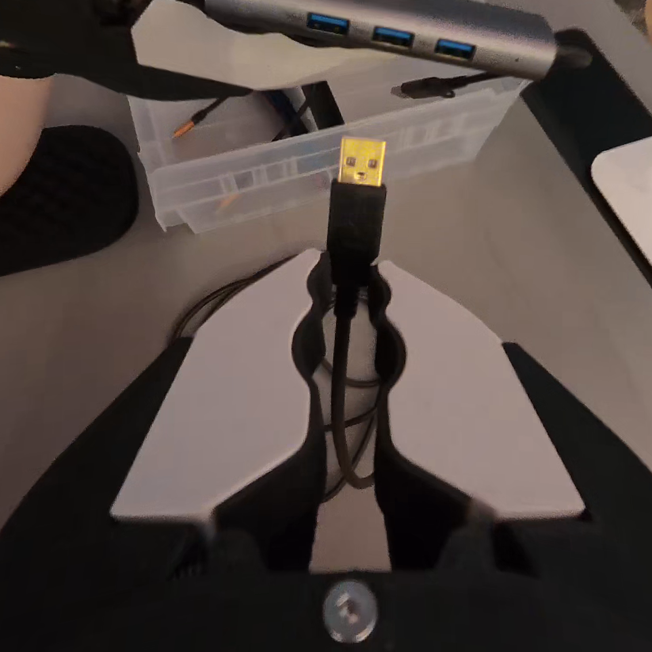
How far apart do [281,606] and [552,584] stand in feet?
0.106

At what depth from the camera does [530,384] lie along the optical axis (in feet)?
0.273

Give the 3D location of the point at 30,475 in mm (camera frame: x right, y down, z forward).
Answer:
(-196, 96, 337)

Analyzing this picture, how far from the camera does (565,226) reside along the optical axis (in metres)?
0.396

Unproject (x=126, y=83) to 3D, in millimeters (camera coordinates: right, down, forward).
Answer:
(-72, -90, 168)

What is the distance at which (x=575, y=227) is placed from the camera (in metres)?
0.395

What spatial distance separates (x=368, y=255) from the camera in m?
0.134

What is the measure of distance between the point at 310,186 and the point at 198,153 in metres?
0.119

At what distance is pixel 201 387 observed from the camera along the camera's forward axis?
0.286 feet

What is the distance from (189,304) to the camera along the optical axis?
374mm

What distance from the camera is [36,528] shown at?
0.067 meters

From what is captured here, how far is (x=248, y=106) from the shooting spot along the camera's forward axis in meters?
0.433

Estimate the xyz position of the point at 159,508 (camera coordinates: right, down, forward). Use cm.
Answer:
(-2.3, 2.5, 6.9)

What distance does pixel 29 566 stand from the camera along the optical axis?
0.064 metres
